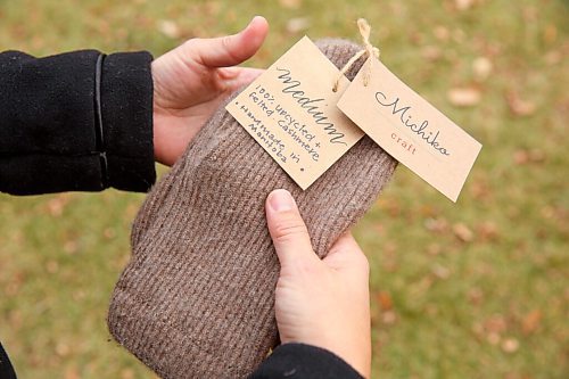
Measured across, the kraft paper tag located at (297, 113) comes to 2.9 inches.
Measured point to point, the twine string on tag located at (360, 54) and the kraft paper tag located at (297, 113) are 2.2 inches apart.
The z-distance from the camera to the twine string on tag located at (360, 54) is 24.4 inches.
